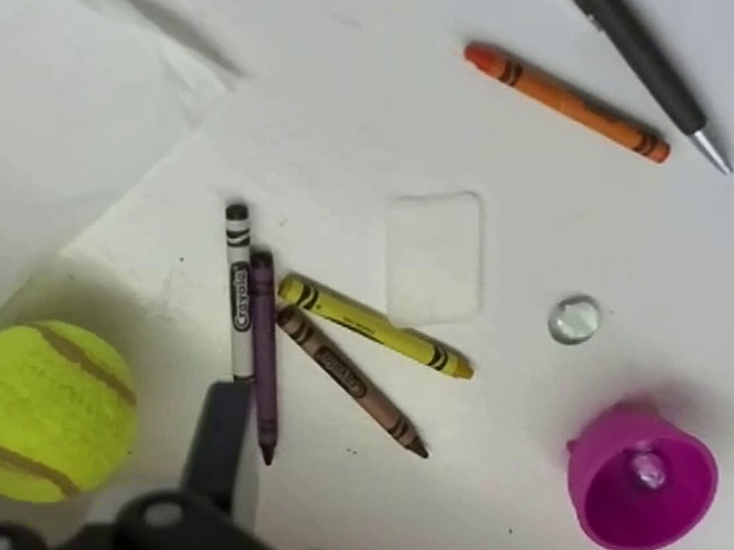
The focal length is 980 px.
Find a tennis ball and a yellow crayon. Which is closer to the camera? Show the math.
Tennis ball: pixel (44, 413), depth ≈ 30.9 cm
Yellow crayon: pixel (378, 324), depth ≈ 37.2 cm
Compare the depths: 30.9 < 37.2
Answer: tennis ball
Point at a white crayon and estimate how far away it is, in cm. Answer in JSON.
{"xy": [241, 291], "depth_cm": 35.8}
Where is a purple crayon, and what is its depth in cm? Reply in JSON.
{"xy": [262, 358], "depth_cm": 37.1}
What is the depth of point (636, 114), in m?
0.355
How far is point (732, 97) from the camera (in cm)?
35.6
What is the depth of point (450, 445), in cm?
40.5
